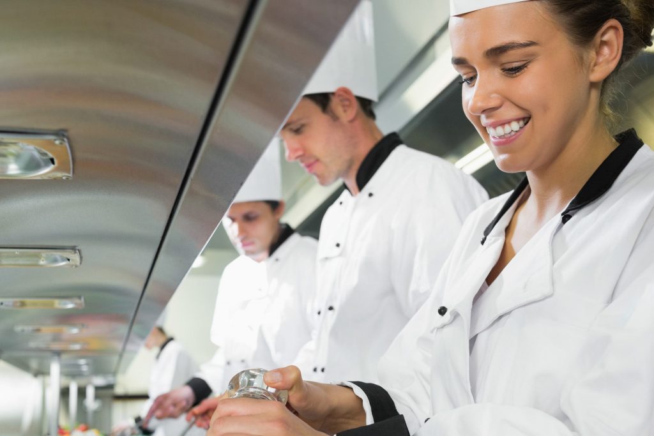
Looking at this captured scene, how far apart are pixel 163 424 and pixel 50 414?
1.73 m

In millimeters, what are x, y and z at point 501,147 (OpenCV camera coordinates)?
(259, -105, 1074)

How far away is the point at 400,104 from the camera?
2793 millimetres

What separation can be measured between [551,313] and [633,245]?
5.5 inches

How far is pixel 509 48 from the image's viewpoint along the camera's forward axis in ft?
3.37

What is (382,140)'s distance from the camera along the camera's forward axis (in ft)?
6.43

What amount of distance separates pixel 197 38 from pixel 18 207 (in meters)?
0.42

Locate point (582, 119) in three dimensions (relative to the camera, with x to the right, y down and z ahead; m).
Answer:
(0.37, -0.15, 1.06)

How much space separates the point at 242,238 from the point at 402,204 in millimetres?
1283

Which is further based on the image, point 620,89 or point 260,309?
point 260,309

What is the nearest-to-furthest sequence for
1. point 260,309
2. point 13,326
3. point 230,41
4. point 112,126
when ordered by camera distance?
point 230,41
point 112,126
point 13,326
point 260,309

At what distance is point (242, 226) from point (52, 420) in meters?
1.00

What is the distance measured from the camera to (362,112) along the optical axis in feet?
6.64

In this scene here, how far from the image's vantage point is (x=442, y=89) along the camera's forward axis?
7.73 feet

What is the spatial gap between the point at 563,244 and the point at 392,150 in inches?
37.9

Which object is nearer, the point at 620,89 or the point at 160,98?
the point at 160,98

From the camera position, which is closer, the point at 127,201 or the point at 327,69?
the point at 127,201

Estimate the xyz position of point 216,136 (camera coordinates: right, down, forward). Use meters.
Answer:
(-0.09, -0.07, 0.60)

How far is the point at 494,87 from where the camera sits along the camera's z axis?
1052mm

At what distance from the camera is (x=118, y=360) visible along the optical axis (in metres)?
2.75

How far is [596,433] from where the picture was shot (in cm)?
80

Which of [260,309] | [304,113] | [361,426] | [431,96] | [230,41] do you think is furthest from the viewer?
[260,309]

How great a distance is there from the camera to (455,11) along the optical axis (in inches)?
43.8
